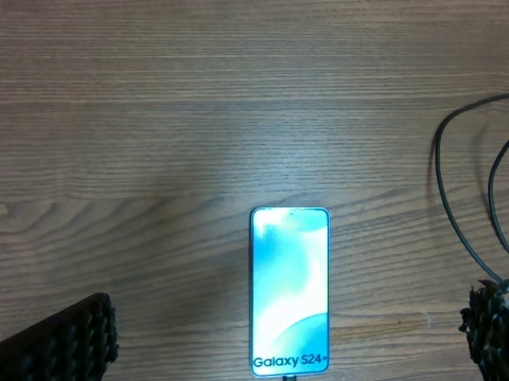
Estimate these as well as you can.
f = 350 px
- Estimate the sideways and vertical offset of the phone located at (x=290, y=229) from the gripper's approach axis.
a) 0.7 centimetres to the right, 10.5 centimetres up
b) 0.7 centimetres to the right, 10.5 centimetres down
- b)
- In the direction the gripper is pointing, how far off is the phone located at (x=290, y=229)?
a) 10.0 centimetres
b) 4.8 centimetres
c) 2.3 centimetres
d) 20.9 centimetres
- d)
